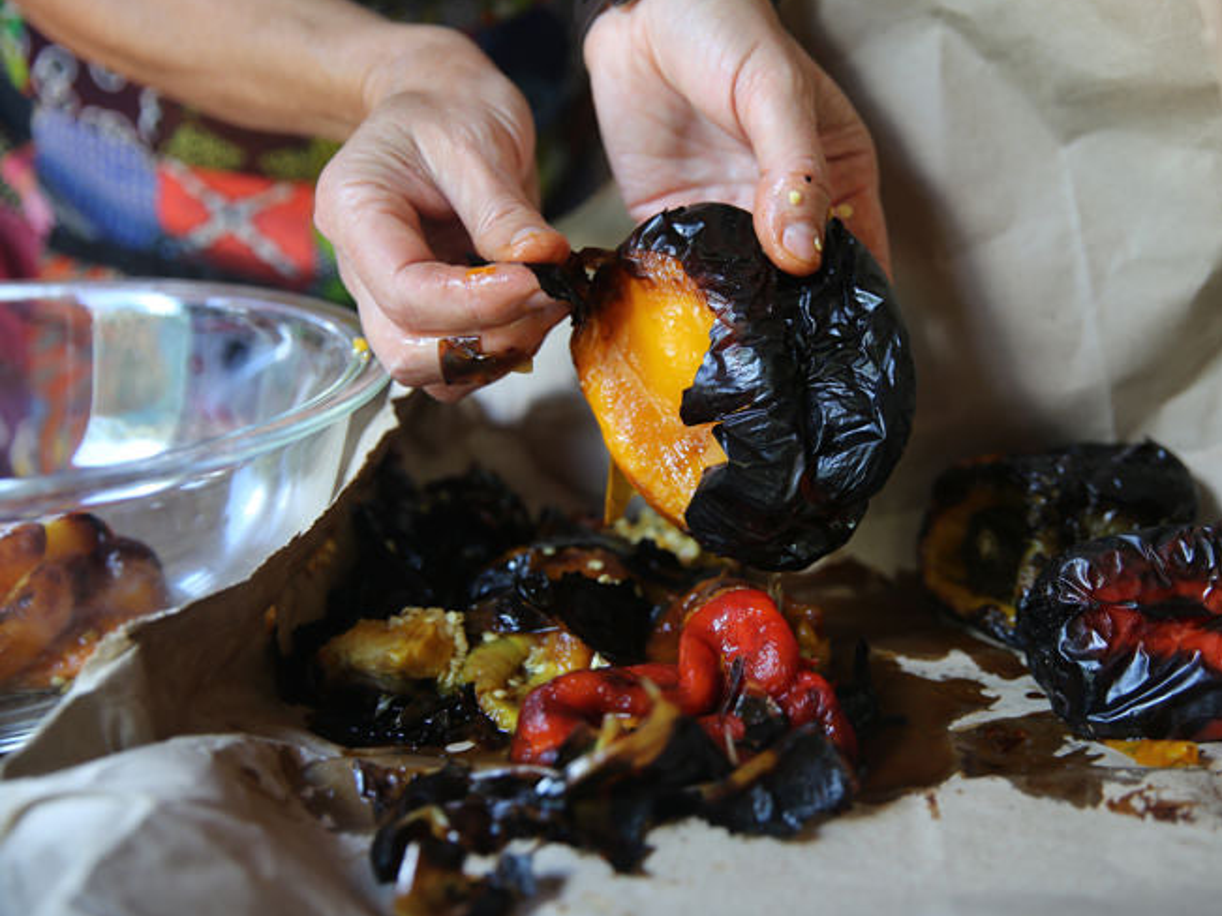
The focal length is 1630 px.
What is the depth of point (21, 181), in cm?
61.9
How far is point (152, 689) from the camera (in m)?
0.39
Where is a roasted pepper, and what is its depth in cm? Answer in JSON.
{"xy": [742, 380], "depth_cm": 41.3}
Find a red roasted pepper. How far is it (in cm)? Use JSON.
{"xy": [691, 682], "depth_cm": 41.4}
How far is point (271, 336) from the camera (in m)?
0.53
